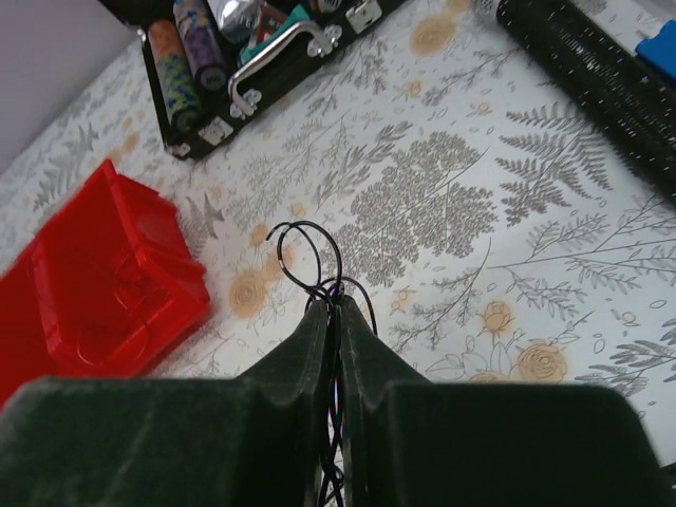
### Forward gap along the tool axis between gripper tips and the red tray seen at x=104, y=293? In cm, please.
The red tray seen at x=104, y=293 is 16.7 centimetres ahead.

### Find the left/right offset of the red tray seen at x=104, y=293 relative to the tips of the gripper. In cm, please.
About 24.5 centimetres to the left, I think.

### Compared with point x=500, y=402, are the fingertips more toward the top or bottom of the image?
The fingertips are closer to the top edge than point x=500, y=402.

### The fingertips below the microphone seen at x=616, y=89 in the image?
Yes.

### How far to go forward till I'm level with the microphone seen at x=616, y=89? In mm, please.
Around 155 millimetres to go.

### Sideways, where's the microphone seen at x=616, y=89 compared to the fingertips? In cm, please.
16.7 centimetres to the right, more or less.

